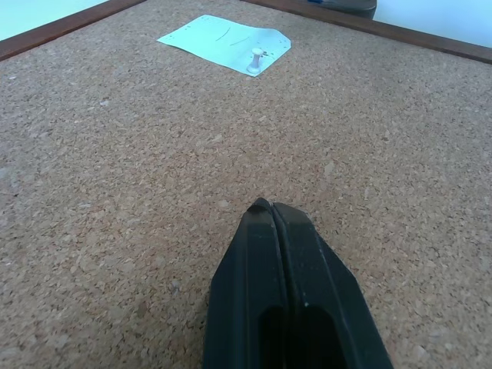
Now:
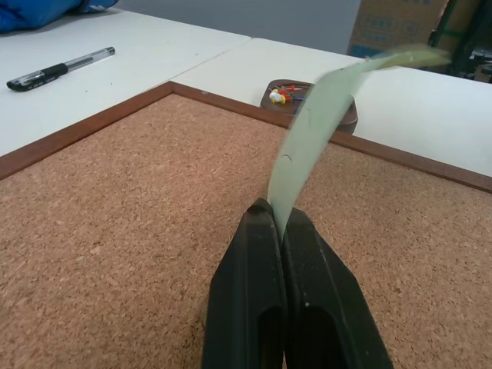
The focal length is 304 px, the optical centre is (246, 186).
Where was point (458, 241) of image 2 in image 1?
[458, 106]
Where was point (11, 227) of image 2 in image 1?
[32, 87]
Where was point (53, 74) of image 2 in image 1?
out of view
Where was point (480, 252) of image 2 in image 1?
[479, 115]
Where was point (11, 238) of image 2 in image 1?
[32, 94]
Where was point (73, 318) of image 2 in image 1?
[86, 146]
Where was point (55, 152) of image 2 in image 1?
[68, 33]
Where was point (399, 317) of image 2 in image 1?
[380, 158]
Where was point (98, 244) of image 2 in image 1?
[107, 98]
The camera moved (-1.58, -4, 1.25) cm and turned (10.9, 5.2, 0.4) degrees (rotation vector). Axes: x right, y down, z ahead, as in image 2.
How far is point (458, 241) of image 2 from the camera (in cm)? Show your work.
In image 1: (458, 106)
Lens distortion: small
Without the rotation = (458, 106) rotated by (-10.9, -5.2, -0.4) degrees = (413, 167)
Parallax in y = 167 - 241 = -74 px
Pixels from centre = 167 - 186 = -19 px
Depth = (focal length * move down - pixels from centre * move ahead) / parallax = (304 * (-4) - (-19) * 1.25) / (-74) = (-1216 - (-23.75)) / (-74) = -1192.25 / (-74) = 16.1 cm
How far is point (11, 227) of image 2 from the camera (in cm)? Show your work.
In image 1: (32, 87)
Lens distortion: small
Without the rotation = (32, 87) rotated by (-10.9, -5.2, -0.4) degrees = (-2, 145)
Parallax in y = 145 - 227 = -82 px
Pixels from centre = 145 - 186 = -41 px
Depth = (focal length * move down - pixels from centre * move ahead) / parallax = (304 * (-4) - (-41) * 1.25) / (-82) = (-1216 - (-51.25)) / (-82) = -1164.75 / (-82) = 14.2 cm
